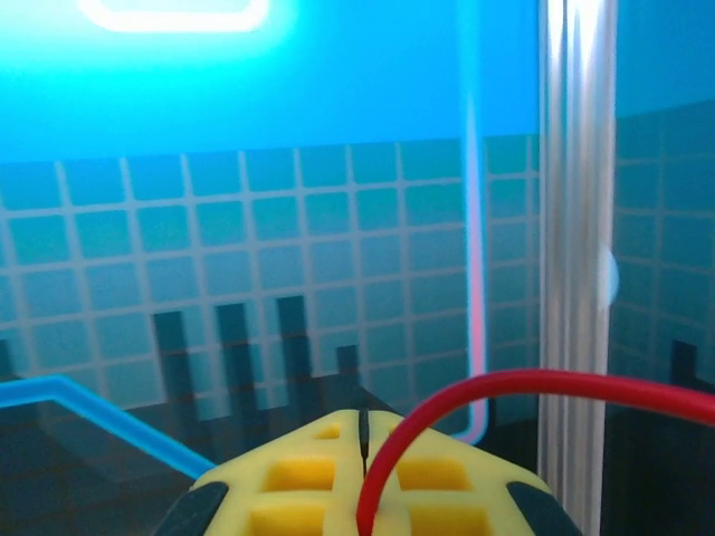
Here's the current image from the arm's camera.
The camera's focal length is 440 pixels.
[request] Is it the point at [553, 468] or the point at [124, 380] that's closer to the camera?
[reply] the point at [124, 380]
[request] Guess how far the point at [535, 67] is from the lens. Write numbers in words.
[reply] thirteen inches
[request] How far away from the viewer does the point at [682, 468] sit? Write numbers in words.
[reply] twelve inches
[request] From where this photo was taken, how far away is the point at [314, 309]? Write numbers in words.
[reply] thirteen inches
